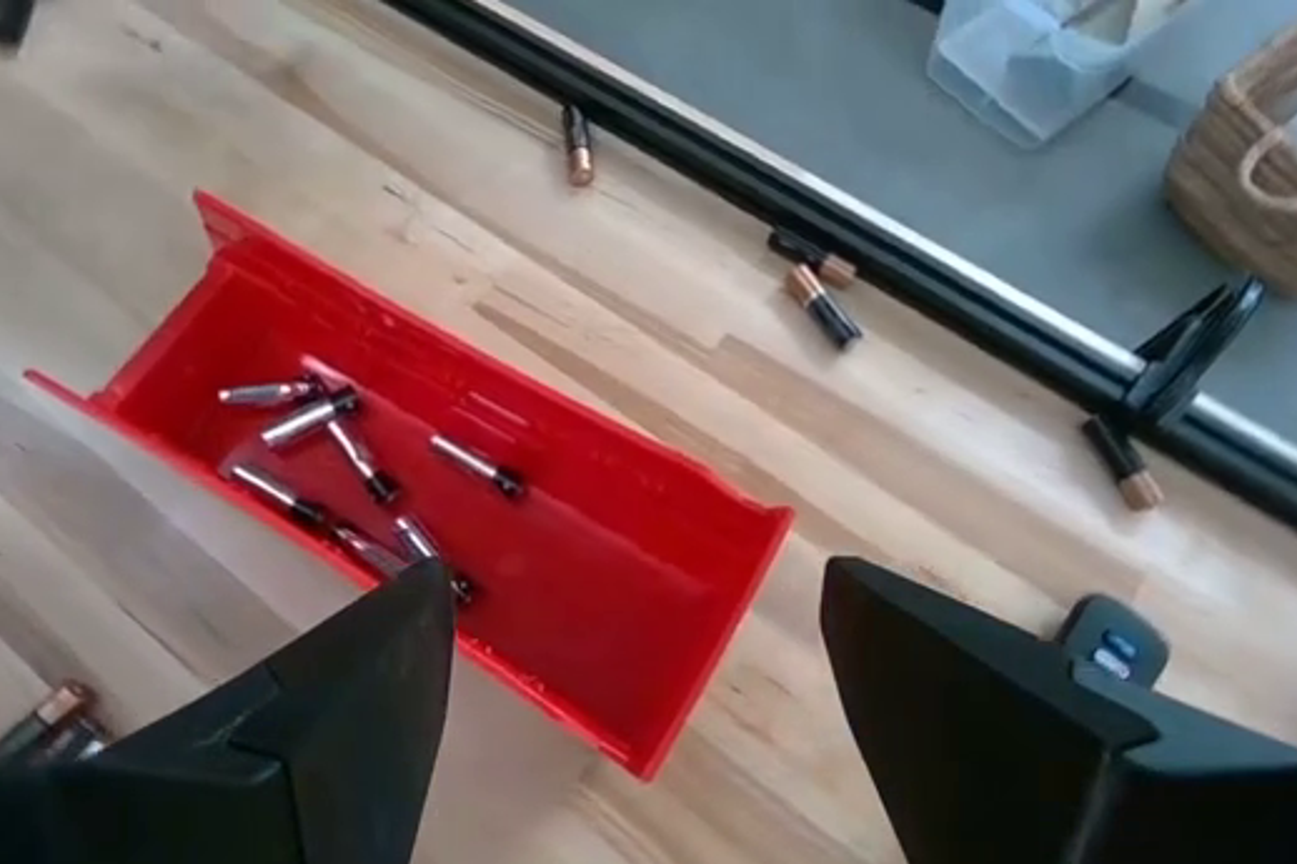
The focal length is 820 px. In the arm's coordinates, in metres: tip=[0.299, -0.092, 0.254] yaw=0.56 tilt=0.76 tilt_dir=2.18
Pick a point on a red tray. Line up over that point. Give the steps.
Red tray: pixel (617, 564)
Going straight down, the gripper lands at: (627, 728)
Offset right in the image: about -0.004 m
Offset up in the image: about 0.072 m
Image right, in the arm's axes = (cos(yaw), sin(yaw)) = (cos(0.56), sin(0.56)) = (0.847, 0.531)
Image up, in the arm's axes = (-sin(yaw), cos(yaw)) = (-0.531, 0.847)
Move = offset right * image right + offset up * image up = -0.004 * (0.847, 0.531) + 0.072 * (-0.531, 0.847) = (-0.042, 0.059) m
Target = tip + move = (0.299, -0.092) + (-0.042, 0.059) = (0.257, -0.033) m
Distance to move = sqrt((-0.042)^2 + 0.059^2) = 0.072 m
Lined up to begin with (within 0.02 m)? 0.072 >= 0.02, so no
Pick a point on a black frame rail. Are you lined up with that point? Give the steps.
Black frame rail: pixel (1205, 437)
Going straight down, the gripper lands at: (627, 728)
Offset right in the image: about 0.276 m
Offset up in the image: about 0.130 m
Image right, in the arm's axes = (cos(yaw), sin(yaw)) = (cos(0.56), sin(0.56)) = (0.847, 0.531)
Image up, in the arm's axes = (-sin(yaw), cos(yaw)) = (-0.531, 0.847)
Move = offset right * image right + offset up * image up = 0.276 * (0.847, 0.531) + 0.130 * (-0.531, 0.847) = (0.165, 0.257) m
Target = tip + move = (0.299, -0.092) + (0.165, 0.257) = (0.464, 0.165) m
Distance to move = sqrt(0.165^2 + 0.257^2) = 0.305 m
Lined up (within 0.02 m)? 0.305 >= 0.02, so no
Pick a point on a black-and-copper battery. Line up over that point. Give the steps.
Black-and-copper battery: pixel (71, 699)
Going straight down, the gripper lands at: (627, 728)
Offset right in the image: about -0.244 m
Offset up in the image: about 0.010 m
Image right, in the arm's axes = (cos(yaw), sin(yaw)) = (cos(0.56), sin(0.56)) = (0.847, 0.531)
Image up, in the arm's axes = (-sin(yaw), cos(yaw)) = (-0.531, 0.847)
Move = offset right * image right + offset up * image up = -0.244 * (0.847, 0.531) + 0.010 * (-0.531, 0.847) = (-0.212, -0.121) m
Target = tip + move = (0.299, -0.092) + (-0.212, -0.121) = (0.087, -0.213) m
Distance to move = sqrt((-0.212)^2 + (-0.121)^2) = 0.244 m
Lined up to begin with (within 0.02 m)? 0.244 >= 0.02, so no
